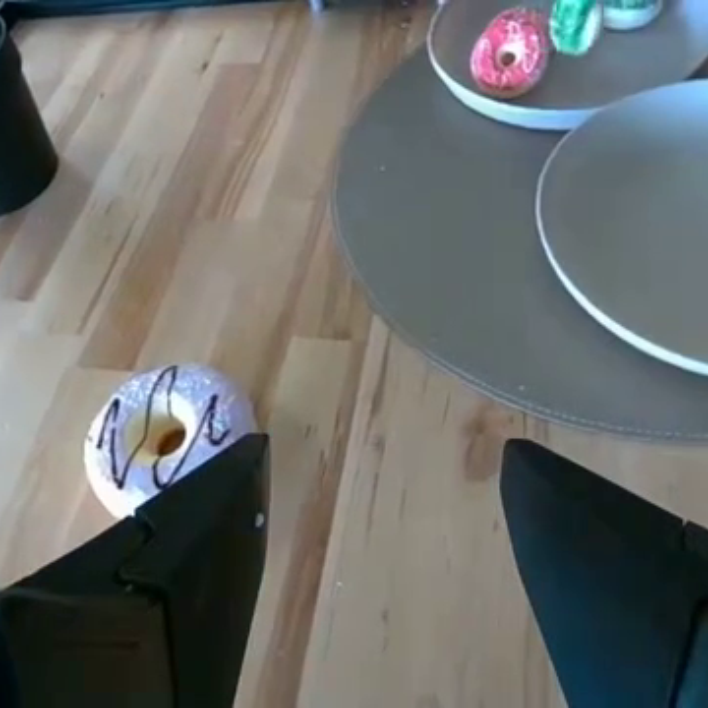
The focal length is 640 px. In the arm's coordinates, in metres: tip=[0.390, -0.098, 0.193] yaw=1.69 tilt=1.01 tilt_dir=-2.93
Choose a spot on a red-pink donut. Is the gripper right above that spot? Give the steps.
Red-pink donut: pixel (508, 50)
Where the gripper would land: (433, 689)
Gap right in the picture ≈ 0.087 m
Gap up in the picture ≈ 0.386 m
Picture right, in the arm's axes = (cos(yaw), sin(yaw)) = (cos(1.69), sin(1.69)) = (-0.119, 0.993)
Picture up, in the arm's axes = (-sin(yaw), cos(yaw)) = (-0.993, -0.119)
Move = gap right × picture right + gap up × picture up = 0.087 × (-0.119, 0.993) + 0.386 × (-0.993, -0.119) = (-0.394, 0.040) m
New position = tip + move = (0.390, -0.098) + (-0.394, 0.040) = (-0.004, -0.058) m
Distance to move = √((-0.394)² + 0.040²) = 0.396 m
Lined up (within 0.02 m)? 0.396 ≥ 0.02, so no
